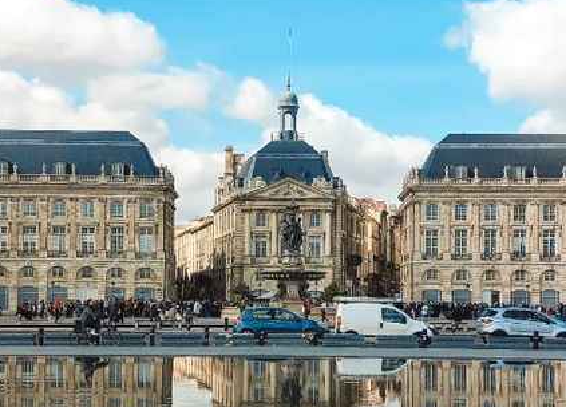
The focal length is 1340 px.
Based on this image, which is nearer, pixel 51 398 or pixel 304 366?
pixel 51 398

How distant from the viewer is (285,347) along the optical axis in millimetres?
48468

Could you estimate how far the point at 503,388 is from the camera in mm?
33287

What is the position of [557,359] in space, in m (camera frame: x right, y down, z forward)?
(9.22, 5.24, 45.23)

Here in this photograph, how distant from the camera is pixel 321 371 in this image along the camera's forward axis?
128ft

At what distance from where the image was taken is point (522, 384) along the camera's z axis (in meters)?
34.5

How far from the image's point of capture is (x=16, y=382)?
112 ft

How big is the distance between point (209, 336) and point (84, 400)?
22436 millimetres

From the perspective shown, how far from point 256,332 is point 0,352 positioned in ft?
38.1

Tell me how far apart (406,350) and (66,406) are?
21342 millimetres

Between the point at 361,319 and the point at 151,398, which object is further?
the point at 361,319

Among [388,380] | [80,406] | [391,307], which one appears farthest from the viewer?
[391,307]

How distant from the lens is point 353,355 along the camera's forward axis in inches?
1767

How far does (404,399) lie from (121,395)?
642cm

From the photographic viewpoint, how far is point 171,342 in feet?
164

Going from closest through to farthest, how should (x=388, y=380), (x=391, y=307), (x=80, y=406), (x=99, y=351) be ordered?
1. (x=80, y=406)
2. (x=388, y=380)
3. (x=99, y=351)
4. (x=391, y=307)

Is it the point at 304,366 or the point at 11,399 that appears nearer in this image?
the point at 11,399

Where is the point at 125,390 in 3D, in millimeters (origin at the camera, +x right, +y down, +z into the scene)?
(-3755, 4438, 32098)

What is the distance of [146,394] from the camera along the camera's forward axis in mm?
31155

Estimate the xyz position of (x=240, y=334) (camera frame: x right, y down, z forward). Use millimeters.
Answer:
(-1730, 5272, 54452)

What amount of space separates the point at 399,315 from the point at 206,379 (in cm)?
2072

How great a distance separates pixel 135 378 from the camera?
35936mm

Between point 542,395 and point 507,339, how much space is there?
68.9 ft
